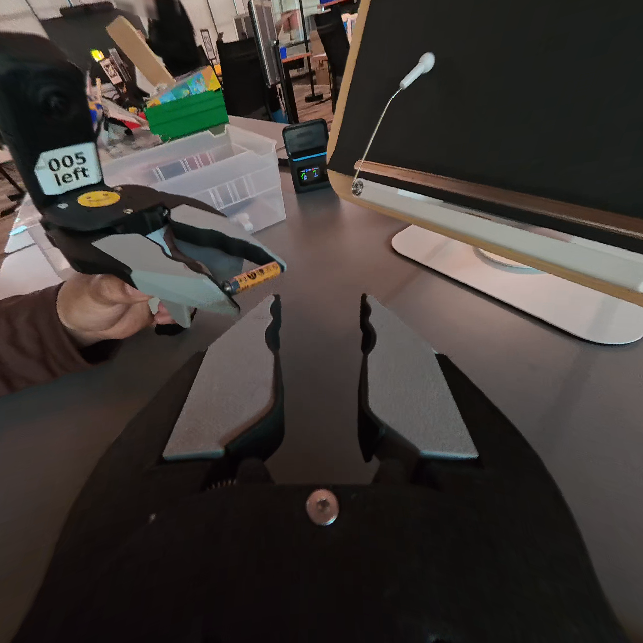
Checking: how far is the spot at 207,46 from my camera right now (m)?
3.742 m
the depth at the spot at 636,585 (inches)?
4.7 in
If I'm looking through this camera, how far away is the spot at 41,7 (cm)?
431.7 cm
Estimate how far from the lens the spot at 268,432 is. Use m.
0.070 m
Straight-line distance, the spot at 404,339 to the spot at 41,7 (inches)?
313.6 in
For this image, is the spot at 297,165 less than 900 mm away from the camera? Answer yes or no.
yes
